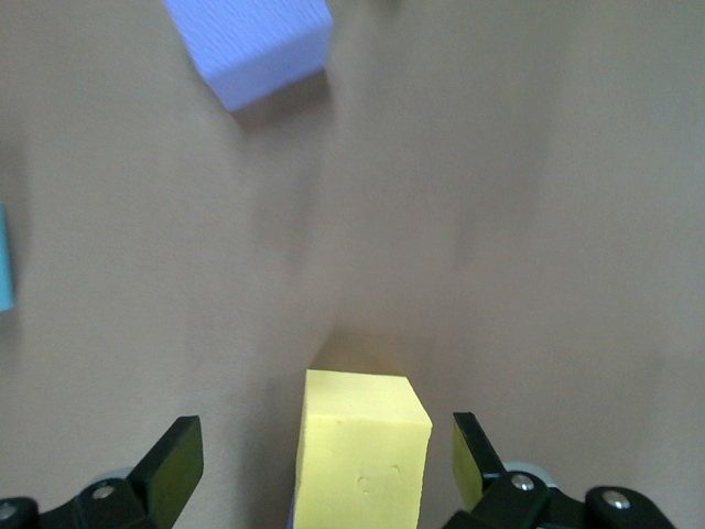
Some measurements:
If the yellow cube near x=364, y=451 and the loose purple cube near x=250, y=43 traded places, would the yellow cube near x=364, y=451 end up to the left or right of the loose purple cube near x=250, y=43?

Left.

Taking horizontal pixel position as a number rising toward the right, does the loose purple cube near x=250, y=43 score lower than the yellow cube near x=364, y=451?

Yes.

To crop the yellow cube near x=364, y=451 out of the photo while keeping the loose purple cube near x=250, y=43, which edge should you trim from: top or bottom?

Bottom.

